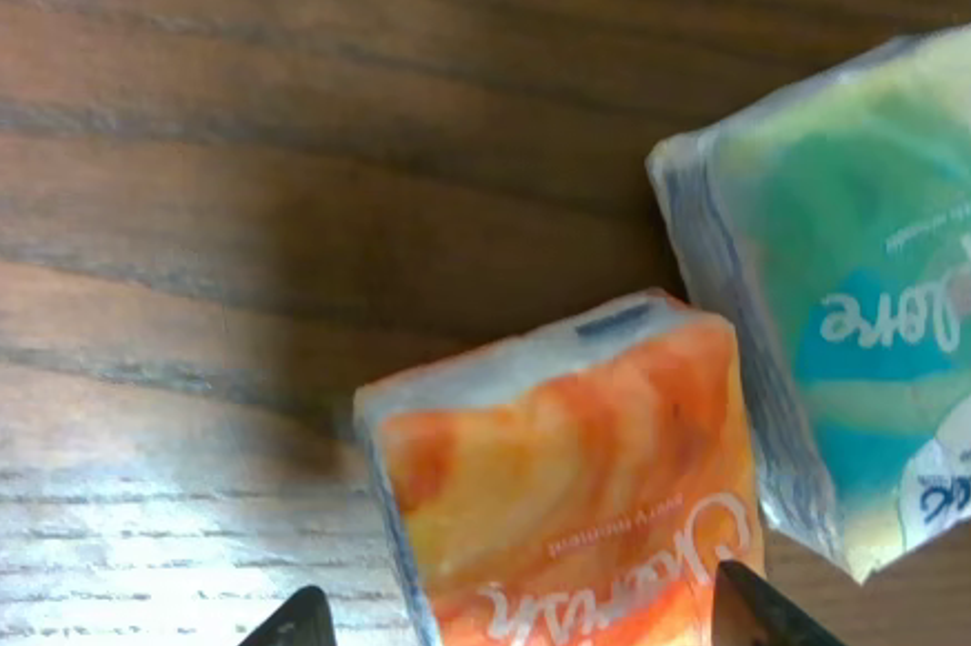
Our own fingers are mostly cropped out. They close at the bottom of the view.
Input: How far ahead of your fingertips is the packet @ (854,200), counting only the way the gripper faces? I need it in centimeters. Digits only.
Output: 2.8
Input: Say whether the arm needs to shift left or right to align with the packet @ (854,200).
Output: right
